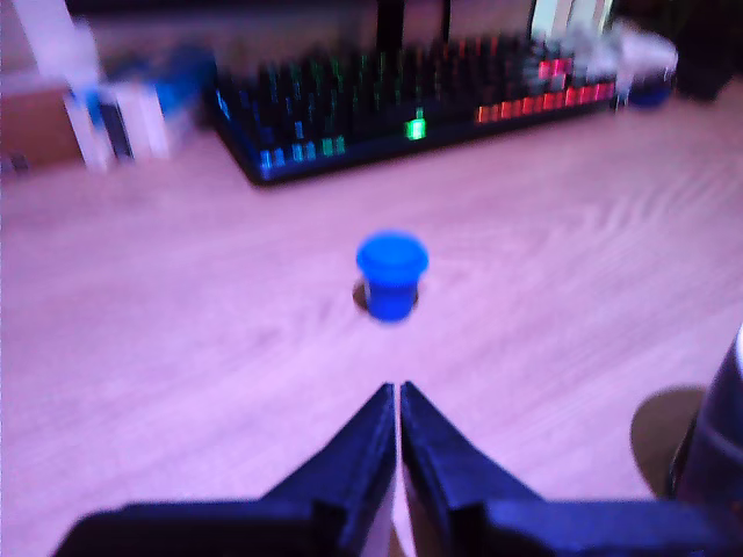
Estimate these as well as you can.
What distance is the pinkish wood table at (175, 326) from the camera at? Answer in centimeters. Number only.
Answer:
27.6
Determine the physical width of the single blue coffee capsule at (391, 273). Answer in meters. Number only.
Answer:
0.028
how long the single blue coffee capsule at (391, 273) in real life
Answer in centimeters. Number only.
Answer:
4.8
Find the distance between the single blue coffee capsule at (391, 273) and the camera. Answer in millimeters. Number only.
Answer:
252
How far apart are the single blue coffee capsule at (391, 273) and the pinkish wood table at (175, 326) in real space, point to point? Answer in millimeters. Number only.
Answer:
118
